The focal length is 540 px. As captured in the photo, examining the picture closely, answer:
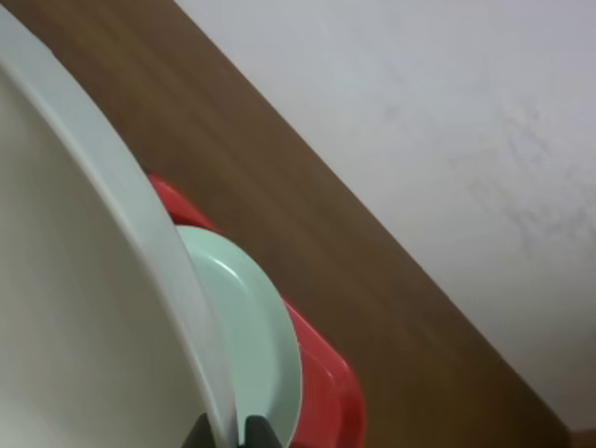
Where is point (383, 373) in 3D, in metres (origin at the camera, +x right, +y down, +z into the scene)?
(0.087, 0.155, 0.572)

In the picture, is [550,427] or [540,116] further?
[550,427]

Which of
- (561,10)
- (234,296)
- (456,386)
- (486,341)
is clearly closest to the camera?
(234,296)

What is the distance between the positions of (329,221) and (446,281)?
0.736ft

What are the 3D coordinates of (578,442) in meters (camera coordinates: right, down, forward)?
(0.432, 0.340, 0.885)

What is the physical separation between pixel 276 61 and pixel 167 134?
0.171 m

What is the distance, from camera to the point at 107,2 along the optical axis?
0.472m

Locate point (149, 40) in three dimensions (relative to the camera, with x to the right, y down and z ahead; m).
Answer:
(-0.139, -0.170, 0.496)

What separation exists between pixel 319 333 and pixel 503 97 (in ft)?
0.972

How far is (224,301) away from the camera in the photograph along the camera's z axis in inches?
16.80

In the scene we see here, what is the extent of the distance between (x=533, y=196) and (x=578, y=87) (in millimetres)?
131

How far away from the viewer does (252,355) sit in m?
0.428

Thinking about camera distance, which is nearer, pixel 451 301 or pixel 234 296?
pixel 234 296

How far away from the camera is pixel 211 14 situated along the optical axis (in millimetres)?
554

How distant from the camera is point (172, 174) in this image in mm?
450

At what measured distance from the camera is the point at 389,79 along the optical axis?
0.571m

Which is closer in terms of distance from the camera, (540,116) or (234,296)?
(234,296)

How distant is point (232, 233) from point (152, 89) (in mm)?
146

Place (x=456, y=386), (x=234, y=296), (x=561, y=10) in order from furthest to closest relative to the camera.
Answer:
(x=456, y=386), (x=561, y=10), (x=234, y=296)

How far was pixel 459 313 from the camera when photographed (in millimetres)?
776

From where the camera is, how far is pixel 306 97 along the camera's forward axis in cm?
60.0

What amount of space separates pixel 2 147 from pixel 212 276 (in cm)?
34.4

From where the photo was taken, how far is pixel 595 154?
0.587 meters
